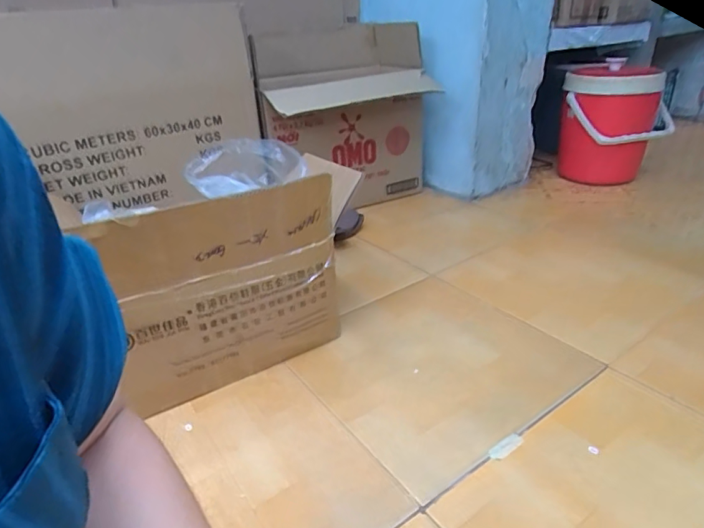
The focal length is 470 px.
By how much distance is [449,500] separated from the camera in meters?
0.559

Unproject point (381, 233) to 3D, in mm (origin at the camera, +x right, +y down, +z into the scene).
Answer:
(76, -78, 1209)

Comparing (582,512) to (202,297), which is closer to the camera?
(582,512)

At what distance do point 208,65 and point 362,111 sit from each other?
414 mm

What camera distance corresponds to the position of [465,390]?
0.712m

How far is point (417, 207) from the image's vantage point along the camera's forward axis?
1.380m

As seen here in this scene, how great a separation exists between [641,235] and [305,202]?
0.839 meters

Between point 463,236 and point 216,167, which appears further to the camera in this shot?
point 463,236

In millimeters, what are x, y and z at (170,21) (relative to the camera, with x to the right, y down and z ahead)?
(-414, -553, 1071)

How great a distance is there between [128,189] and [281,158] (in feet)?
1.494

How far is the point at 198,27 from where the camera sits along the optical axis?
1.052 metres

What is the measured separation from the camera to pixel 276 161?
0.783m

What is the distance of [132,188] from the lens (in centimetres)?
102.8

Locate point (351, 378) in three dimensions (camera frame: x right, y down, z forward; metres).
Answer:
(-0.001, 0.185, 0.761)

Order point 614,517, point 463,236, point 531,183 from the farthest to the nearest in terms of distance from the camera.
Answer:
point 531,183 → point 463,236 → point 614,517

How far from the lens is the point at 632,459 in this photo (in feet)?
1.955

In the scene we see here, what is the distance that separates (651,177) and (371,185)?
844 mm

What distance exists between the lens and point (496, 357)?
77.2cm

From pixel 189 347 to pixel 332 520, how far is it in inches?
12.36

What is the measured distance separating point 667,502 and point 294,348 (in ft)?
1.782

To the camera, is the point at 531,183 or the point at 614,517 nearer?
the point at 614,517

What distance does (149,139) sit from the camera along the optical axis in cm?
101.8

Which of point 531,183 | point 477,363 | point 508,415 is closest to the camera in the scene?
point 508,415
